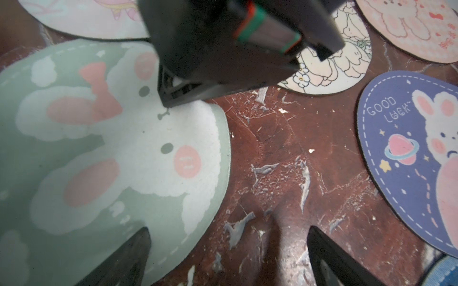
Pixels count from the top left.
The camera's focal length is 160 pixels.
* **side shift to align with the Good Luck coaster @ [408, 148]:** 171 mm right.
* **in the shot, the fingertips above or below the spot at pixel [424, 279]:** Above.
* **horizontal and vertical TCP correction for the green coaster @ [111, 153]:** 80 mm left; 33 mm up.
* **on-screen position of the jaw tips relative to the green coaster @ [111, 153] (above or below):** Below.
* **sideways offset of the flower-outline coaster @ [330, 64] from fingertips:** 107 mm right.
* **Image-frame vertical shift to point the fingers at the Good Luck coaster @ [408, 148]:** Up.
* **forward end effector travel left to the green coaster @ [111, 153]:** 32 mm.
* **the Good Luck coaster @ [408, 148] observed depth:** 151 mm.
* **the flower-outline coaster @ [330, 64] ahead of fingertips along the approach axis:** 123 mm.
